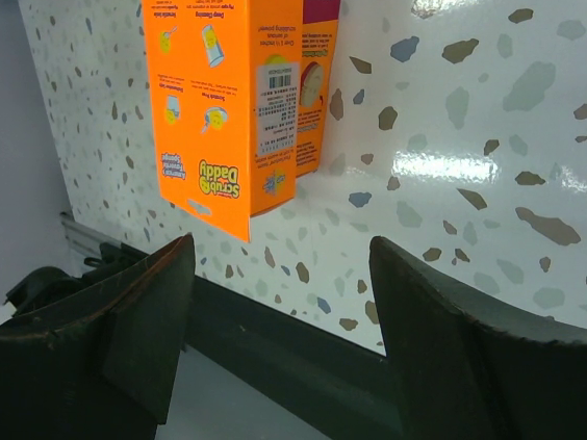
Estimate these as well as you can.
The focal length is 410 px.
Along its longest axis, the small white label @ 278,80 measures 4.9 cm.
The small white label @ 278,80 has a depth from the camera of 22.6 cm.
